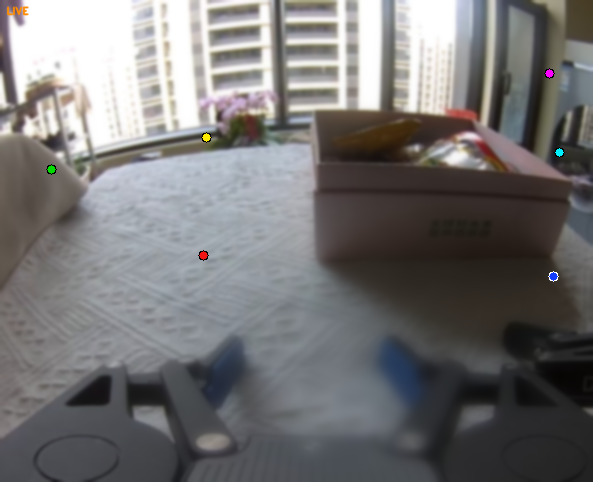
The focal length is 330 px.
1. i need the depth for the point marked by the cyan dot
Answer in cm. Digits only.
129.2
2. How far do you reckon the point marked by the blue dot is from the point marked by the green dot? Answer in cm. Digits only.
44.3
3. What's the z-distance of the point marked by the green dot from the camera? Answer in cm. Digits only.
25.6
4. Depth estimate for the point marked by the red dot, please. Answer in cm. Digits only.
23.3
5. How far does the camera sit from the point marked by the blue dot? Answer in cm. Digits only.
19.2
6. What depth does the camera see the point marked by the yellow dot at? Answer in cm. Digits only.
192.7
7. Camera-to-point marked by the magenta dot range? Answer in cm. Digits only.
118.7
